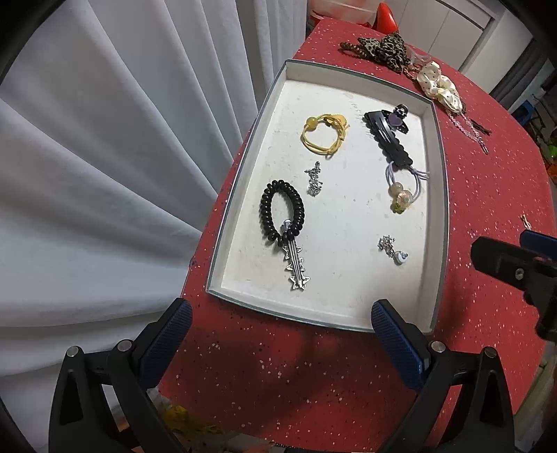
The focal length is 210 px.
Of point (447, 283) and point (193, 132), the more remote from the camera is point (193, 132).
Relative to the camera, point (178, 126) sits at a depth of 319 mm.
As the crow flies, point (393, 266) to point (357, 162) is 115 mm.
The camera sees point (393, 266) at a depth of 191 mm.
